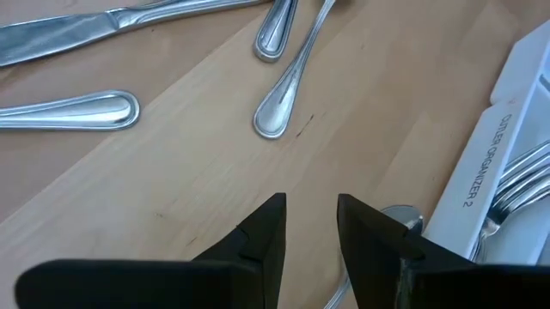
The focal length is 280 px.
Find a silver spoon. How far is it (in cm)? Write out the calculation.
Pixel: (271, 39)
Edges: (262, 25), (289, 33)
Size in the image = sqrt((289 - 262)^2 + (33 - 25)^2) = 28 px
Actual size: about 1.9 cm
Depth = focal length * actual size / size in the image = 280 * 1.9 / 28 = 19.0 cm
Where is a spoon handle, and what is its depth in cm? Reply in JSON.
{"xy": [271, 116], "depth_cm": 17.7}
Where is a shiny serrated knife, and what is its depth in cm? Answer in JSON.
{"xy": [37, 39], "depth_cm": 13.9}
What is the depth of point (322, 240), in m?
0.17
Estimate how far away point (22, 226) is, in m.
0.12
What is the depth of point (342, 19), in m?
0.22
